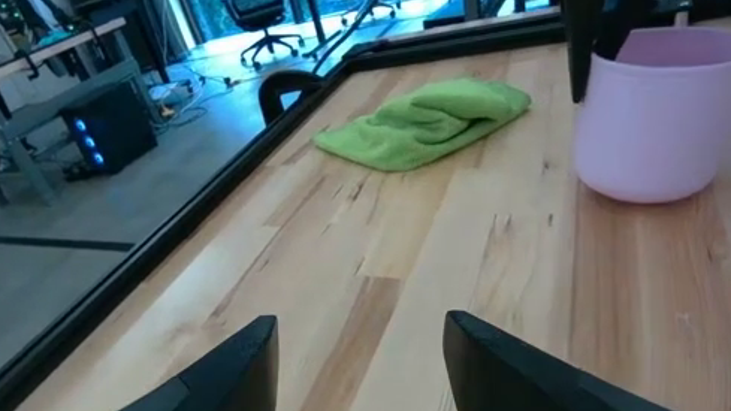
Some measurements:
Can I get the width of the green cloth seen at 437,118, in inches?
about 2.6 inches
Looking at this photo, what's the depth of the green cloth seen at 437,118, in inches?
about 17.1 inches
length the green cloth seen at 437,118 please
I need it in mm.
about 171 millimeters
